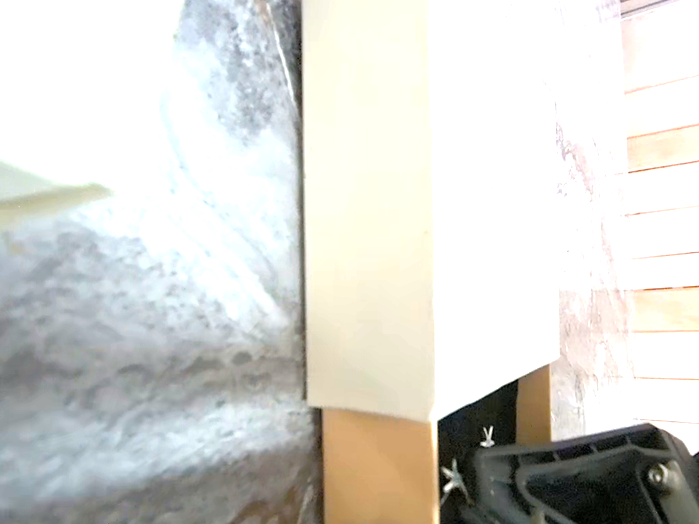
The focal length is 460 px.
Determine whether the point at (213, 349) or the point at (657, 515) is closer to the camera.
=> point at (213, 349)
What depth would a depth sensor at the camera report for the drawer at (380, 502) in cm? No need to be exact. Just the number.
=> 10
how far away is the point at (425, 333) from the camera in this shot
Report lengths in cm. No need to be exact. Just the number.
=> 9
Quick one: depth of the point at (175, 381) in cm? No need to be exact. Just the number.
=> 9
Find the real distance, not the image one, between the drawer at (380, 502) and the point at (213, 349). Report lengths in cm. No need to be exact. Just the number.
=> 4
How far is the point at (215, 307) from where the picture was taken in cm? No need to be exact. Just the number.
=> 9
